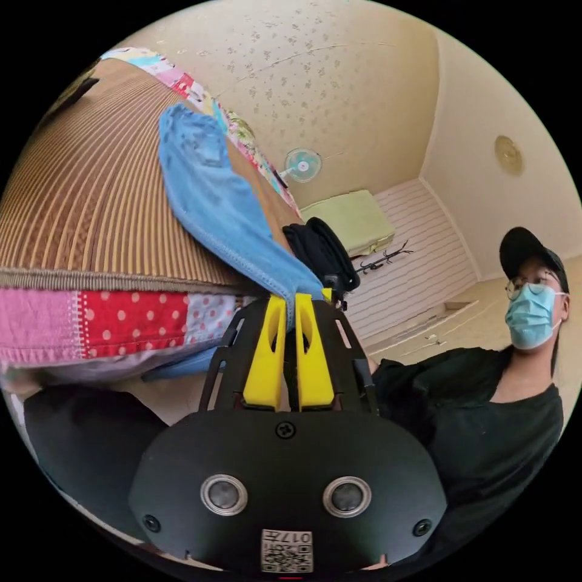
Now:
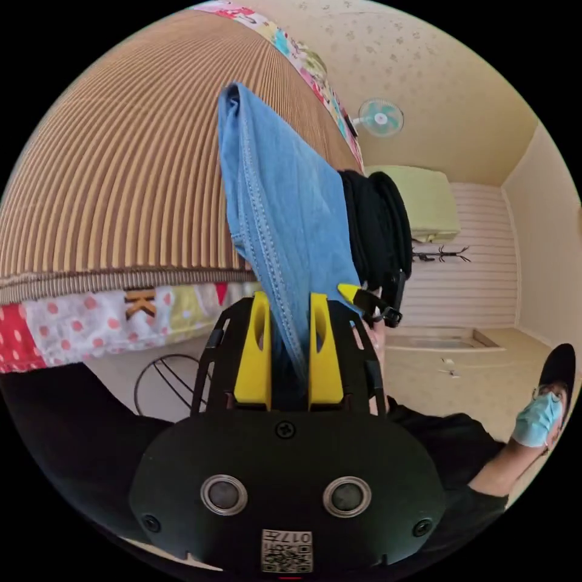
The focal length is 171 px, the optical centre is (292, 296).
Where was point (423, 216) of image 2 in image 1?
[360, 233]
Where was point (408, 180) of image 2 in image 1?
[337, 208]
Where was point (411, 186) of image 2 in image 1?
[342, 212]
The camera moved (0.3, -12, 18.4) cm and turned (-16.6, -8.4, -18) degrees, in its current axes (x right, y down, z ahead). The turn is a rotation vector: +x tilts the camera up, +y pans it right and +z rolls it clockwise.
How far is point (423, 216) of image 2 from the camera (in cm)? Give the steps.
In image 1: (360, 233)
Lens distortion: too large to triangulate
Estimated depth ≈ 152.3 cm
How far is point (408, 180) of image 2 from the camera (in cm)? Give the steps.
In image 1: (337, 208)
Lens distortion: too large to triangulate
Estimated depth ≈ 149.7 cm
